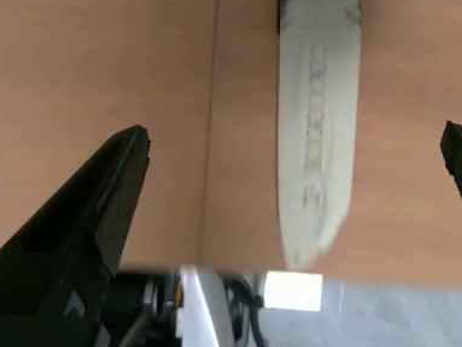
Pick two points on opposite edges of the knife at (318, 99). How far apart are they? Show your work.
True size ≈ 4.3 cm
Edge pixels: (279, 99), (357, 100)
Size in pixels = √((357 - 279)² + (100 - 99)²) = 78 px
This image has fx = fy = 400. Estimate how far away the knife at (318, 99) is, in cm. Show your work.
Depth = focal length × true size / size in pixels = 400 × 4.3 / 78 = 22.1 cm
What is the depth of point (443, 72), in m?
0.22
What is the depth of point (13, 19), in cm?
21.6
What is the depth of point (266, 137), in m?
0.22
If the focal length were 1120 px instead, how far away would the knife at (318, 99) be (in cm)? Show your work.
Depth = focal length × true size / size in pixels = 1120 × 4.3 / 78 = 61.7 cm
